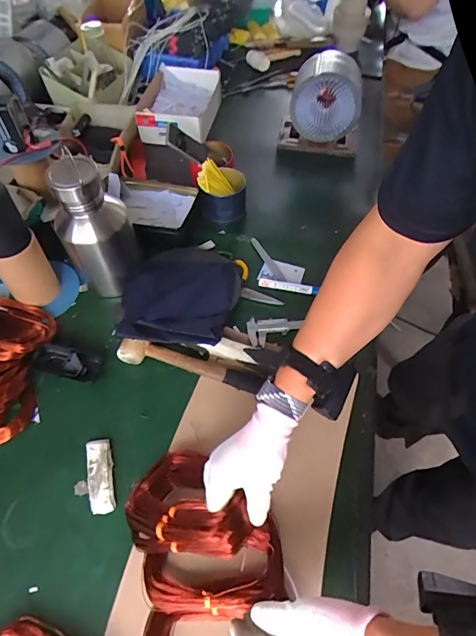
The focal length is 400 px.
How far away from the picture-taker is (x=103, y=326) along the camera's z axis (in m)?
0.725

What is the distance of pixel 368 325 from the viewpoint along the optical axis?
17.96 inches

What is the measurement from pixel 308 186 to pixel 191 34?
2.176 feet

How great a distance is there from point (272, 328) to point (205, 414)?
199 millimetres

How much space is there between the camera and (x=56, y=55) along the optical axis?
1.160 metres

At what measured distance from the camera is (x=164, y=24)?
1328 millimetres

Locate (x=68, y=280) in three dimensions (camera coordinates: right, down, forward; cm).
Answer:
(-33.1, -7.4, 78.8)

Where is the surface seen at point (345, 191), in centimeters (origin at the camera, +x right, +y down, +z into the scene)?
(27.9, -32.8, 104.7)

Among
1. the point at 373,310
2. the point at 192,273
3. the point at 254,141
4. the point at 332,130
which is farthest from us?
the point at 254,141

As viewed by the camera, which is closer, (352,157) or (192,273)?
(192,273)

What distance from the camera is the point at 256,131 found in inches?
48.66

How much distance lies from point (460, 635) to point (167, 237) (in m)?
0.697

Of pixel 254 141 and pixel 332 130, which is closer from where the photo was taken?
pixel 332 130

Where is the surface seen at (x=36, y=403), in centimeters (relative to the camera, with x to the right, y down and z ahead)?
(-32.4, 13.7, 64.7)

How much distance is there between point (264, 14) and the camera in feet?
4.832

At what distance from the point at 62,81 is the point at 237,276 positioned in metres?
0.817

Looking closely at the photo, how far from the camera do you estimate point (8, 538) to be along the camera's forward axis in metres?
0.551

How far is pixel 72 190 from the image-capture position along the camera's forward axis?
0.589m

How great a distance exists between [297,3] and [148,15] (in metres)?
0.552

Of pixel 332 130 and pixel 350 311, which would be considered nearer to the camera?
pixel 350 311

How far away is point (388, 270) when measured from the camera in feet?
1.445

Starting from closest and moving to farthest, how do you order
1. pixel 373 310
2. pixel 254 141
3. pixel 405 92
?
pixel 373 310 < pixel 254 141 < pixel 405 92

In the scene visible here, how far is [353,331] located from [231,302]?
0.946 feet
